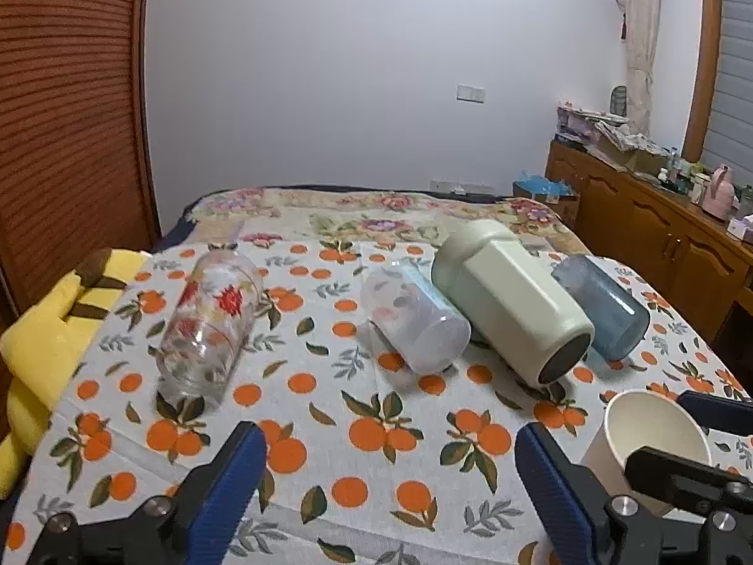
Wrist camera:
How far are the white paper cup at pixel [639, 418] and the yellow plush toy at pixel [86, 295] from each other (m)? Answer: Roughly 0.683 m
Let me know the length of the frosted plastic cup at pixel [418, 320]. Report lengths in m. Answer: Roughly 0.095 m
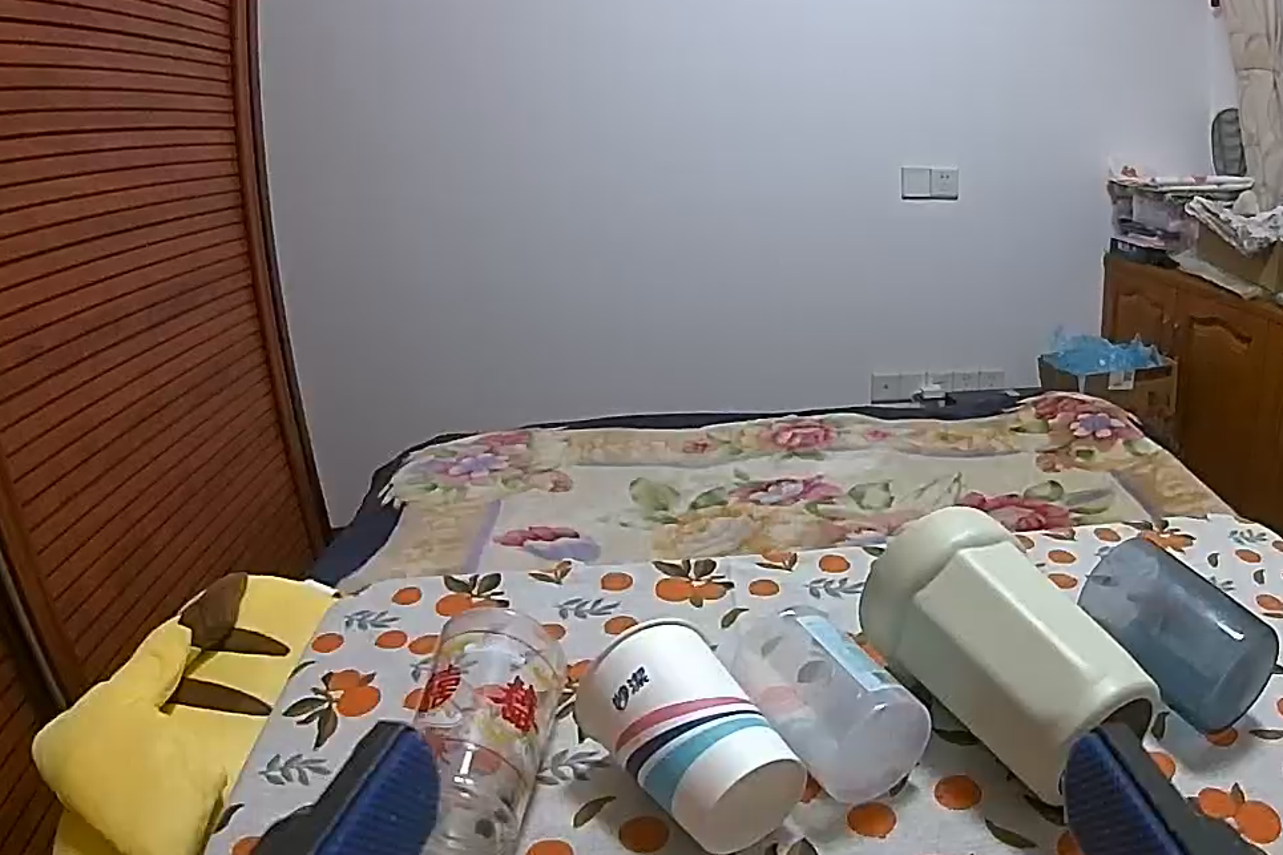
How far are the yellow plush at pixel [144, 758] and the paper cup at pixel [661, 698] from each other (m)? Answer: Roughly 0.407 m
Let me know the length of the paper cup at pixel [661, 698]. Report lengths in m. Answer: Roughly 0.100 m
